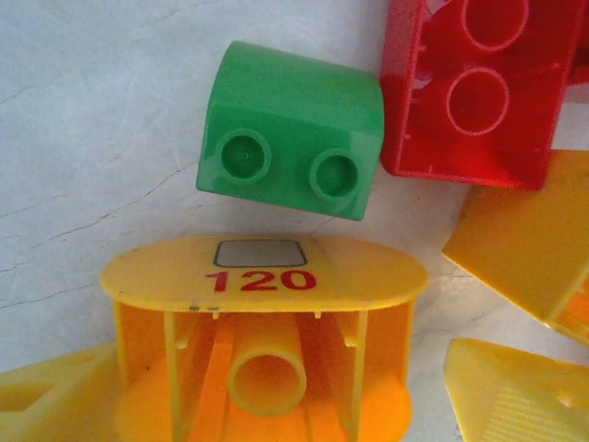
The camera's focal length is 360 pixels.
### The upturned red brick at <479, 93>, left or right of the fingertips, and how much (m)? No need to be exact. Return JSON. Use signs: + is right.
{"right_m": 0.04}

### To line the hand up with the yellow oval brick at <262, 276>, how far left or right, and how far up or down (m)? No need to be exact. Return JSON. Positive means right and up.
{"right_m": -0.01, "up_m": 0.03}

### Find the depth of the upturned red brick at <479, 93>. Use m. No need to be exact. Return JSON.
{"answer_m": 0.07}

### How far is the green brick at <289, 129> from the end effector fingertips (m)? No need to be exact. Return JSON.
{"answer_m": 0.06}

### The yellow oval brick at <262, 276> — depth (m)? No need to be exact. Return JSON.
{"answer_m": 0.07}

